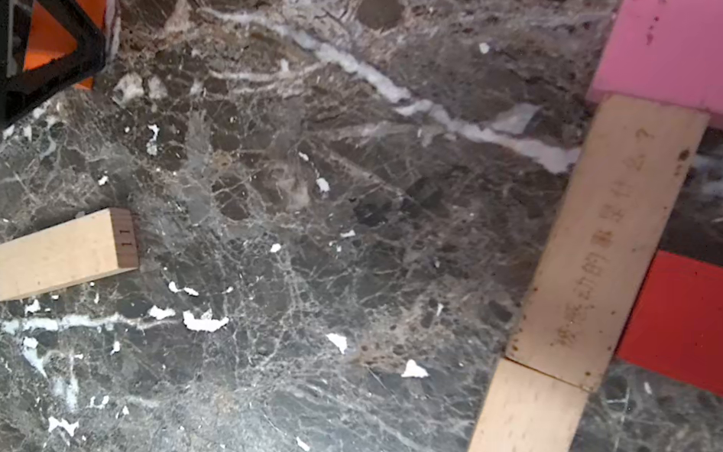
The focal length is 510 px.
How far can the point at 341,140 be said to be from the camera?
0.19 m

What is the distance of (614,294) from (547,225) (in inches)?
1.11

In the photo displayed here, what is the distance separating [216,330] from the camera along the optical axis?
20.2 centimetres

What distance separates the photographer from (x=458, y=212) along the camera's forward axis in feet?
0.60

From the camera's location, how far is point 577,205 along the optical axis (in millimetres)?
162

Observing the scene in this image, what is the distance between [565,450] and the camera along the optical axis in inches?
6.27

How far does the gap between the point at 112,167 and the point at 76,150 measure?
0.02 metres

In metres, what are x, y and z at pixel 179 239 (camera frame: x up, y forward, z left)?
(-0.005, 0.208, 0.078)

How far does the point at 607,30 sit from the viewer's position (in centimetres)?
17.7

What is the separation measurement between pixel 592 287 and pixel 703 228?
0.117 feet

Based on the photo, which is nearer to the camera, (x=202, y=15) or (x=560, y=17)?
(x=560, y=17)

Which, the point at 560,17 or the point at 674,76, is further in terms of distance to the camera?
the point at 560,17

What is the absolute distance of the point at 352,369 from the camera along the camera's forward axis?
0.619 feet

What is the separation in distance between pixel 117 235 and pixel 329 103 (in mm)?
100

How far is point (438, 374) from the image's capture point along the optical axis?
0.18 meters

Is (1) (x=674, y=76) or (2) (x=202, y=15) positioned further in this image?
(2) (x=202, y=15)

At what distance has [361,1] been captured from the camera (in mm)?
195

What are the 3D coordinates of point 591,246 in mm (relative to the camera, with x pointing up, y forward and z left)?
(-6, 160, -62)

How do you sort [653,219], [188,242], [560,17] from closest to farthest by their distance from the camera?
[653,219] → [560,17] → [188,242]

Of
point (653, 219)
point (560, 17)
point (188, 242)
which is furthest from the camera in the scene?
point (188, 242)

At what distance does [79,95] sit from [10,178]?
0.189 feet

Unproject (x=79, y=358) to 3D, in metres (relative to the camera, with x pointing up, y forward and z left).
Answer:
(-0.058, 0.218, 0.132)

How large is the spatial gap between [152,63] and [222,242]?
81mm
